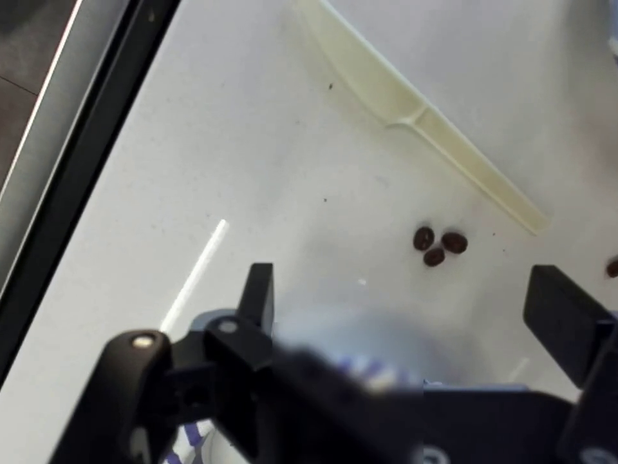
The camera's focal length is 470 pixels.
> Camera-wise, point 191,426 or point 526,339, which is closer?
point 191,426
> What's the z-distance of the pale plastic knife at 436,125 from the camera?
18.9 cm
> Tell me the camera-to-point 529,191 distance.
20.7 cm
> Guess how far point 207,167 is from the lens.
18.3 cm
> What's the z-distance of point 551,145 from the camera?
20.0 cm
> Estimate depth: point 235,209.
19.1 cm
